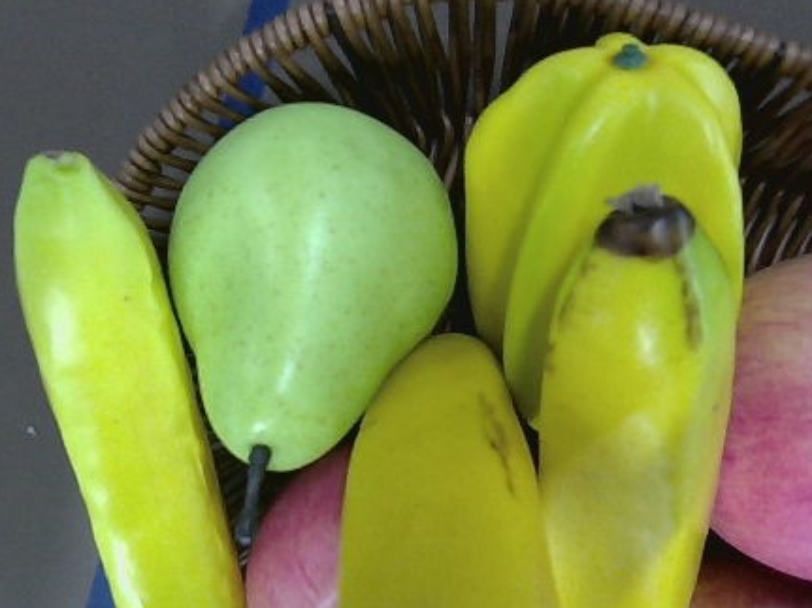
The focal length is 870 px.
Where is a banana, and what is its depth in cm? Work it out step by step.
Position in the image: (641, 358)
Edges: (542, 482), (710, 504)
Size in the image = √((710 − 542)² + (504 − 482)²) = 169 px
Actual size ≈ 3.2 cm
Distance from the camera = focal length × actual size / size in the image = 870 × 3.2 / 169 = 16.5 cm
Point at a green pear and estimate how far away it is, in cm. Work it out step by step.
Position in the image: (313, 247)
Edges: (200, 386), (403, 138)
Size in the image = √((403 − 200)² + (386 − 138)²) = 320 px
Actual size ≈ 7.6 cm
Distance from the camera = focal length × actual size / size in the image = 870 × 7.6 / 320 = 20.7 cm
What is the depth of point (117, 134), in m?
0.254
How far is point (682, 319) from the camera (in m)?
0.154
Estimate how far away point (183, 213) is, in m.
0.209
